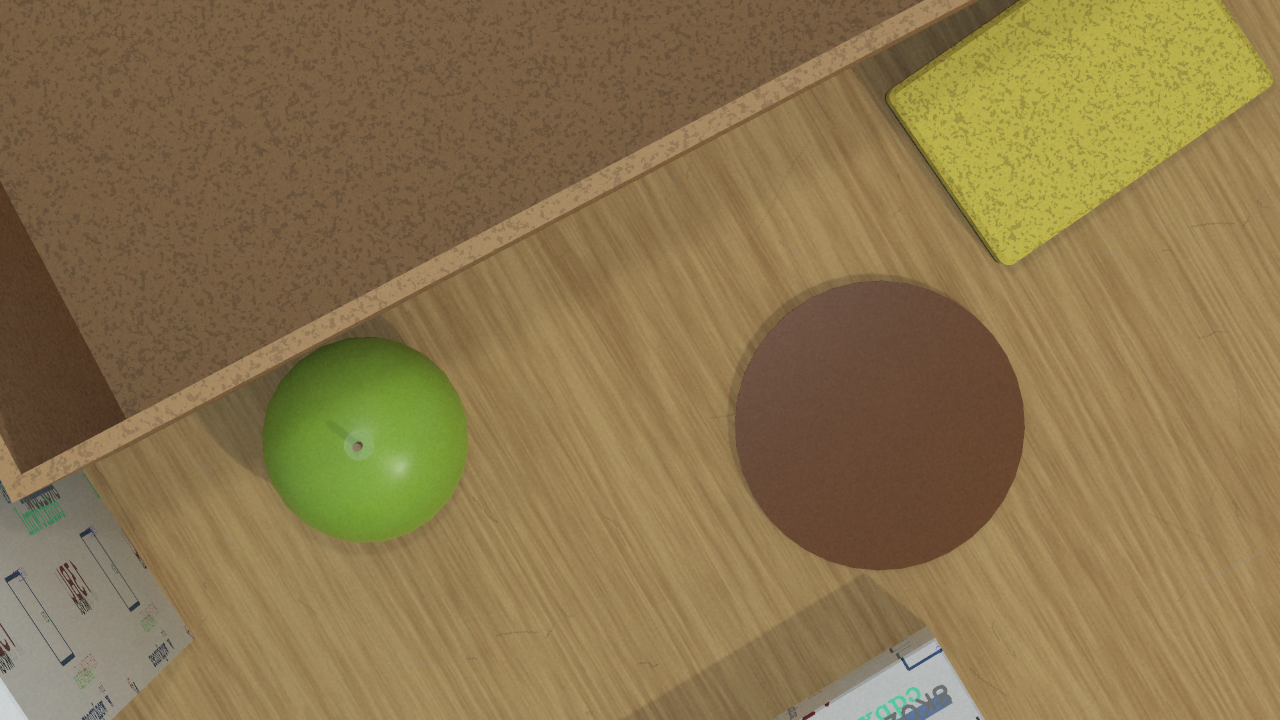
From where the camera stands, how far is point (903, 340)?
48.84 inches

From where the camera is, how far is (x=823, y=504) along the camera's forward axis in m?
1.243

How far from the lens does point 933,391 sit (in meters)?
1.241

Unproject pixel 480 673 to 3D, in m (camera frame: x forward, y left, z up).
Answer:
(1.249, 0.050, -0.099)

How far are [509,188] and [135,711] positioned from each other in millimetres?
203

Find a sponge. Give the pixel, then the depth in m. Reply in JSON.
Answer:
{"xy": [1070, 107], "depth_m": 1.215}

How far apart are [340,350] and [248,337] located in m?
0.051

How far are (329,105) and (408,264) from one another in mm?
56

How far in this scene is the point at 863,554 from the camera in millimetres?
1243

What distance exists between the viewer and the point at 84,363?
1218 mm

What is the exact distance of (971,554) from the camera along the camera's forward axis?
124.7 centimetres

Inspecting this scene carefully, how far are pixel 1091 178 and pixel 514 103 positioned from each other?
0.595 ft

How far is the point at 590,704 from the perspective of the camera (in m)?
1.250

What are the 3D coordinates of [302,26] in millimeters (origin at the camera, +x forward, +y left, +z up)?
(1238, 106, 104)

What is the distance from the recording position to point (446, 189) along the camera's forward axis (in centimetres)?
124.0
